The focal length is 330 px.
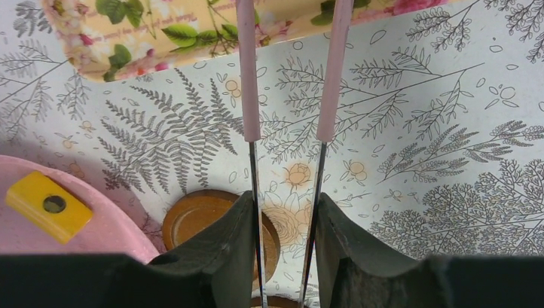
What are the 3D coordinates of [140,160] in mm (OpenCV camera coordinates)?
(-113, 6, 286)

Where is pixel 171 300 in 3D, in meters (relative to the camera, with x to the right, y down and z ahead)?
(-0.014, 0.020, 0.046)

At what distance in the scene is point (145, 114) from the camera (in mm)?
266

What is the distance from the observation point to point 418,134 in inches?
8.55

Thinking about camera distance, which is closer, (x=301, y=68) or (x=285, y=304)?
(x=301, y=68)

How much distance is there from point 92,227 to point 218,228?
0.957 feet

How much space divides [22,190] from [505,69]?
1.249ft

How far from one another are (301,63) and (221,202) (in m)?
0.13

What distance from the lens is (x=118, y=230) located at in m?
0.32

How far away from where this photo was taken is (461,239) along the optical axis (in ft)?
0.79

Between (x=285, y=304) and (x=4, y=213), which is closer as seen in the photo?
(x=285, y=304)

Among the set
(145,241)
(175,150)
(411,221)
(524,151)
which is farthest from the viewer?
(145,241)

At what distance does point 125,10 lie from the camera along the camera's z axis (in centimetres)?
22.9

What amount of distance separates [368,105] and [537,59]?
10.0cm

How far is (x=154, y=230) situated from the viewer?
1.044ft

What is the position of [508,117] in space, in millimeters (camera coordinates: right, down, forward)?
(150, -23, 198)

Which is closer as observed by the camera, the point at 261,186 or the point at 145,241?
the point at 261,186

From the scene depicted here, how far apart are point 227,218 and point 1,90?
0.30 metres

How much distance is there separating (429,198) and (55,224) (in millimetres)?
318

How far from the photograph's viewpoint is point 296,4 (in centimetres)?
20.0

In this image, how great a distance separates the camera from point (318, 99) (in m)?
0.22

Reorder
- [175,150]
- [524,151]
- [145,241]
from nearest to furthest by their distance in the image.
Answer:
[524,151] → [175,150] → [145,241]

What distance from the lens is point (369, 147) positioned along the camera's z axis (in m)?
0.23
